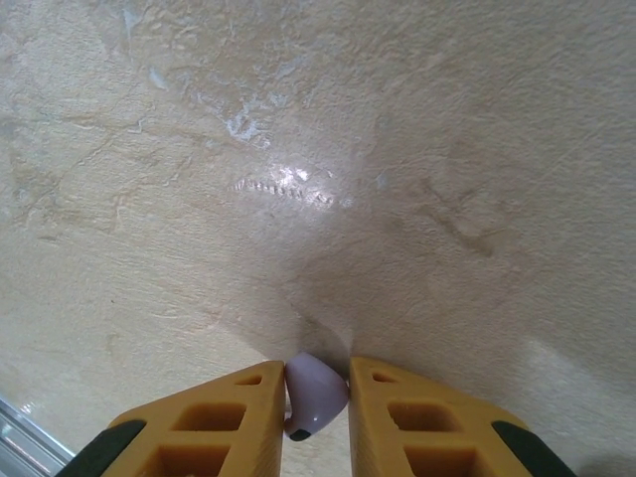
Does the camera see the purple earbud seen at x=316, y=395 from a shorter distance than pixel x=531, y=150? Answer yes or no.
No.
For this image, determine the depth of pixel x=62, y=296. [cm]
12.2 cm.
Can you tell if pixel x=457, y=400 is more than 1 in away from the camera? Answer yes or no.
Yes.
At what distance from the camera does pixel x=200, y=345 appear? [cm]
10.6 cm.
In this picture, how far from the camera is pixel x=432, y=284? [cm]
7.3 cm.
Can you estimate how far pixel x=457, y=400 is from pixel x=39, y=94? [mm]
114 mm.
